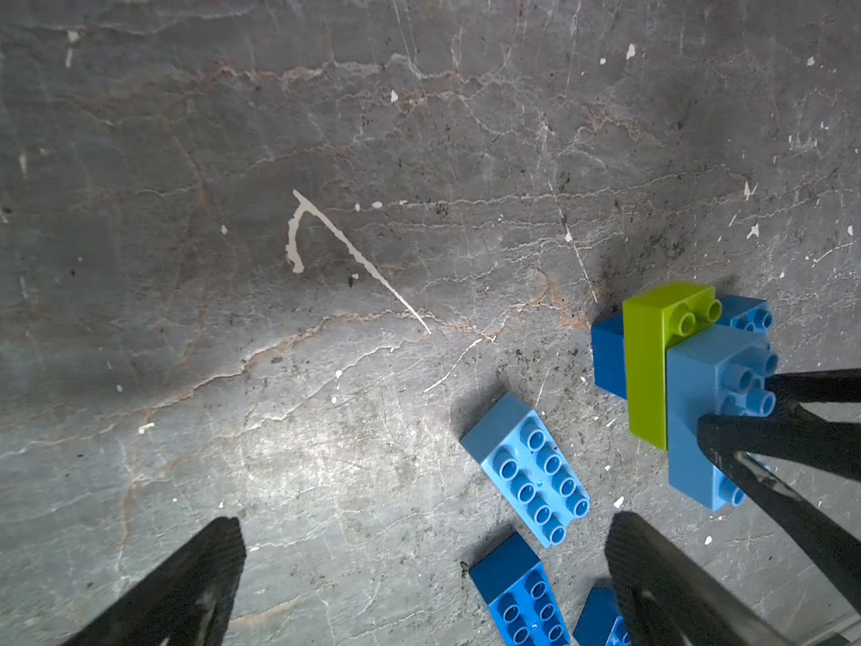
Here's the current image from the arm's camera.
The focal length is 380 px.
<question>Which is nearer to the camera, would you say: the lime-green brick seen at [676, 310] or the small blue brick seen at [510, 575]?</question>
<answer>the lime-green brick</answer>
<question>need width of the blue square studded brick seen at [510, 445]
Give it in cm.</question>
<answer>3.0 cm</answer>
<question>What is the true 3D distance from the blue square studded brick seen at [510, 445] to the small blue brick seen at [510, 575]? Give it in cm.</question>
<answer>6.7 cm</answer>
